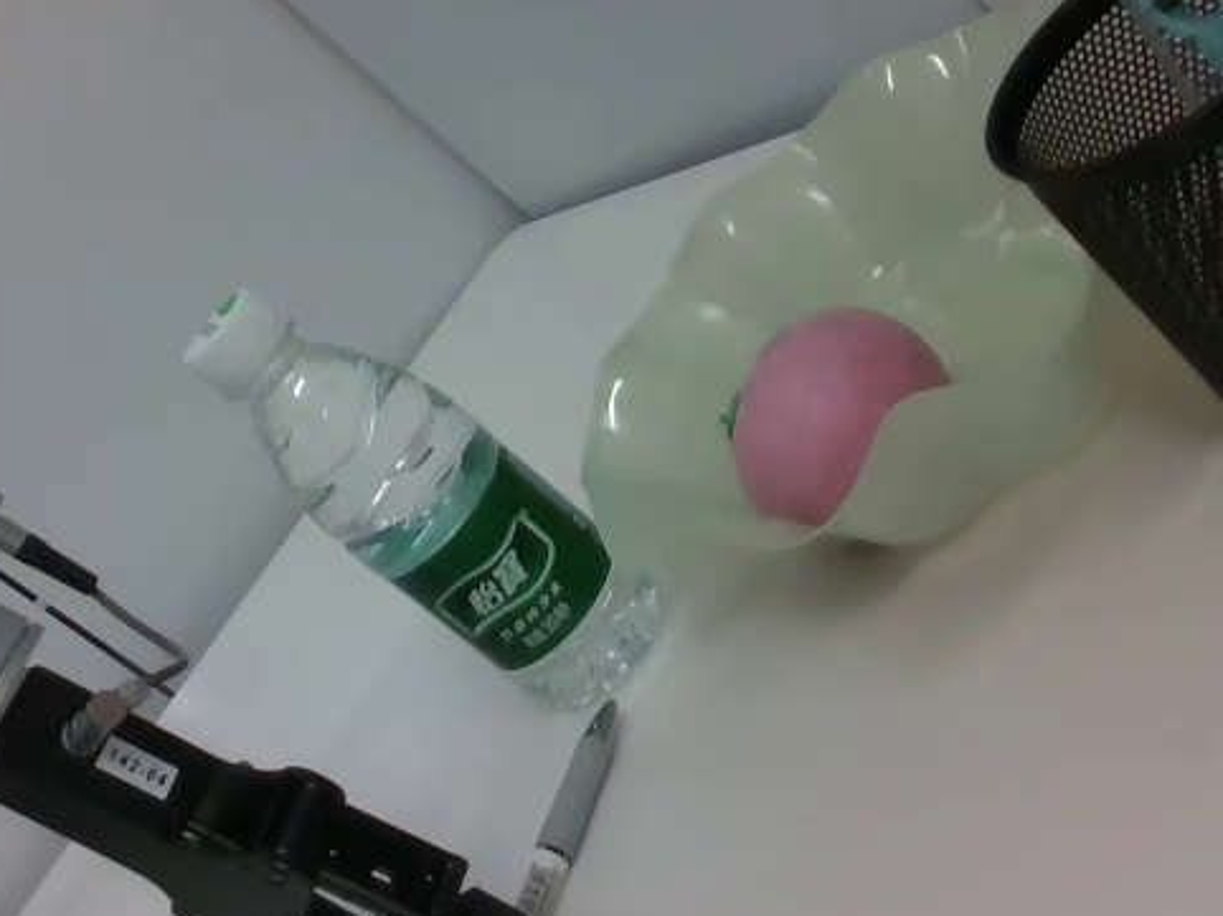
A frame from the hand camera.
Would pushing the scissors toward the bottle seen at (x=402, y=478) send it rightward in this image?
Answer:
No.
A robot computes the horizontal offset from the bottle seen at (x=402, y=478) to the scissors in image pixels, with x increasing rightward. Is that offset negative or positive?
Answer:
Positive.
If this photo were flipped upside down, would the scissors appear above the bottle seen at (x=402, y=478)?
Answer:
No.
